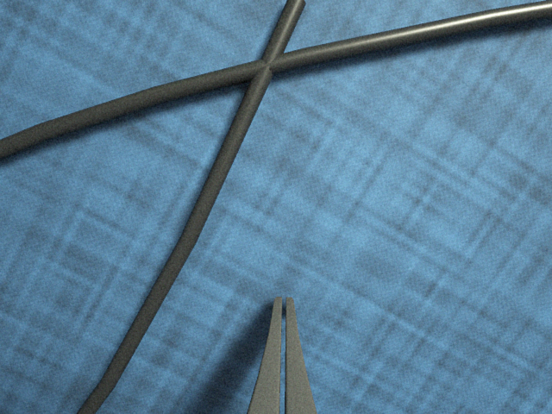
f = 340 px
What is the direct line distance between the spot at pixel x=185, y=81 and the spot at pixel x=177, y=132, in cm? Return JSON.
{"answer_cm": 1.3}
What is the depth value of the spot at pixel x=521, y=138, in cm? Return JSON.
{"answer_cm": 8.9}
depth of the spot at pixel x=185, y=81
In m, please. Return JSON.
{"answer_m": 0.078}
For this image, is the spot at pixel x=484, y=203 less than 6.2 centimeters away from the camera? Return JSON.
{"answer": false}
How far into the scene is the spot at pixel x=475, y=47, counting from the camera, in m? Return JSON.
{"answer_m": 0.084}
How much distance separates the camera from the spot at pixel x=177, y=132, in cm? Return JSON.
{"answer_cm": 8.4}
